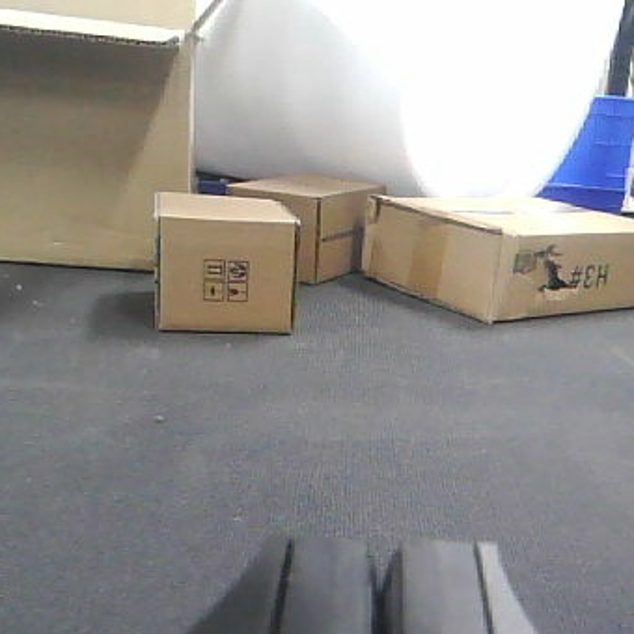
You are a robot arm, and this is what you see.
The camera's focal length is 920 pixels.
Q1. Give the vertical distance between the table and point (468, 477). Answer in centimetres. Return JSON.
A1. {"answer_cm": 0.0}

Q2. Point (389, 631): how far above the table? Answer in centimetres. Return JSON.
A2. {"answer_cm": 15.8}

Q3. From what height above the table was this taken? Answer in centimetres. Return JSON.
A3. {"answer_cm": 21.2}

